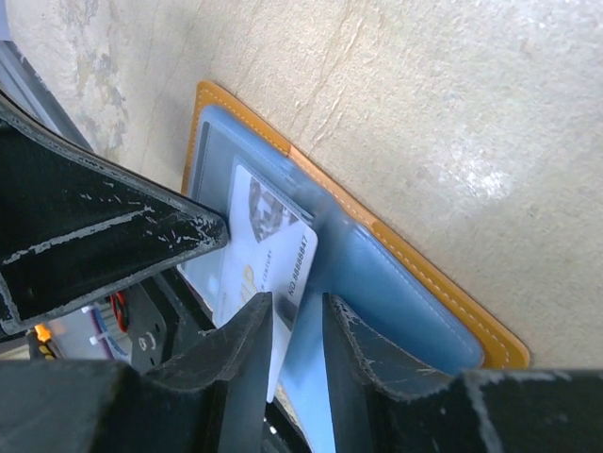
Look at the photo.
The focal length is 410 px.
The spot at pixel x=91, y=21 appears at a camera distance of 0.252 m.
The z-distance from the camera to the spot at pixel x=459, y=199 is 0.111 m.
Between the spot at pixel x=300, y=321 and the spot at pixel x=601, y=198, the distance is 0.112 m.
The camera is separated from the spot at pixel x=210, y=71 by 0.177 m.
